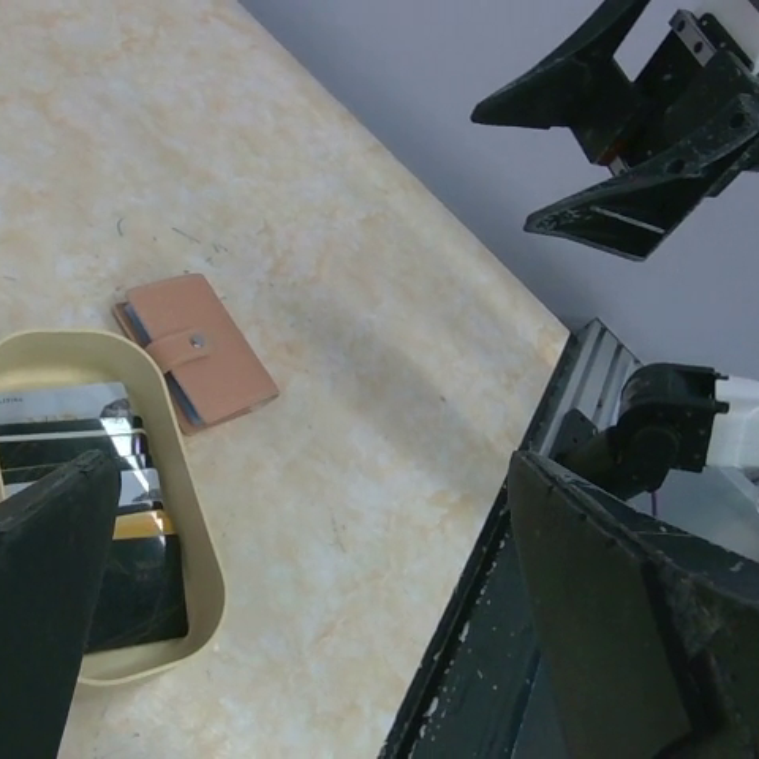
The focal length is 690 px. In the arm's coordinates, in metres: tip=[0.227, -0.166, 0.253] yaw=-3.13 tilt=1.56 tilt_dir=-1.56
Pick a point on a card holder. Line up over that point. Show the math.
Card holder: pixel (174, 320)
Where the gripper would land: (63, 718)
Gap right in the picture ≈ 0.013 m
Gap up in the picture ≈ 0.239 m
Picture right, in the arm's axes = (cos(yaw), sin(yaw)) = (cos(-3.13), sin(-3.13)) = (-1.000, -0.012)
Picture up, in the arm's axes = (-sin(yaw), cos(yaw)) = (0.012, -1.000)
Move = gap right * picture right + gap up * picture up = 0.013 * (-1.000, -0.012) + 0.239 * (0.012, -1.000) = (-0.010, -0.239) m
Target = tip + move = (0.227, -0.166) + (-0.010, -0.239) = (0.217, -0.405) m
Distance to move = sqrt((-0.010)^2 + (-0.239)^2) = 0.239 m
Lined up already (within 0.02 m)? 0.239 >= 0.02, so no
